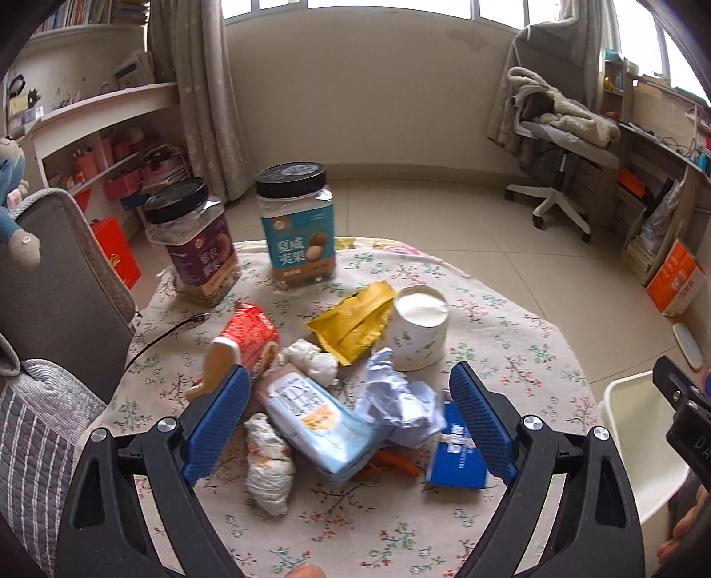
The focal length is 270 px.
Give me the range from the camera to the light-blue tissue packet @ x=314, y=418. Looks like 20.4 centimetres.
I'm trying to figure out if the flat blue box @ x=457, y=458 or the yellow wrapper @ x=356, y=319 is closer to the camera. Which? The flat blue box is closer to the camera.
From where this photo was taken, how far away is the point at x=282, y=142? I'd estimate 131.7 centimetres.
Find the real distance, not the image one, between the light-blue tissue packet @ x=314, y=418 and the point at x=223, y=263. Around 26.3 centimetres.
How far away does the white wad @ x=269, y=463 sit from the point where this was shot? Maybe 18.2 centimetres.
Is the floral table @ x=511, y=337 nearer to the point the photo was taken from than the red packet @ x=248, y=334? no
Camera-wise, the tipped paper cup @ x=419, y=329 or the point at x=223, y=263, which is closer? I'd say the tipped paper cup @ x=419, y=329.
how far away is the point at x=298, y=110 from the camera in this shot It's 119.6 centimetres away.
